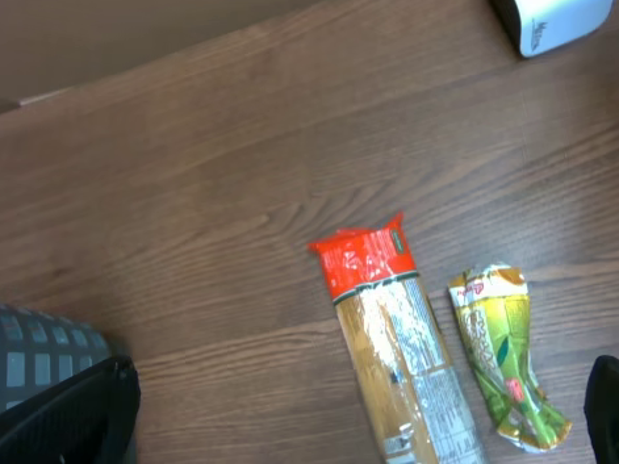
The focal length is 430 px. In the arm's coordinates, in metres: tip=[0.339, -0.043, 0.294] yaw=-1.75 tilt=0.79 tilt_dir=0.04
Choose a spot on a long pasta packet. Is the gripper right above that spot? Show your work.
Long pasta packet: at (413, 397)
Spot straight below the gripper: (423, 369)
Error right in the image ≈ -0.008 m
Error up in the image ≈ -0.022 m
Image right, in the arm's axes = (cos(yaw), sin(yaw)) = (cos(-1.75), sin(-1.75)) = (-0.178, -0.984)
Image up, in the arm's axes = (-sin(yaw), cos(yaw)) = (0.984, -0.178)
Move = error right × image right + error up × image up = -0.008 × (-0.178, -0.984) + (-0.022) × (0.984, -0.178) = (-0.020, 0.012) m
Target = tip + move = (0.339, -0.043) + (-0.020, 0.012) = (0.319, -0.031) m
Distance to move = √((-0.020)² + 0.012²) = 0.023 m
Lined up (within 0.02 m)? 0.023 ≥ 0.02, so no
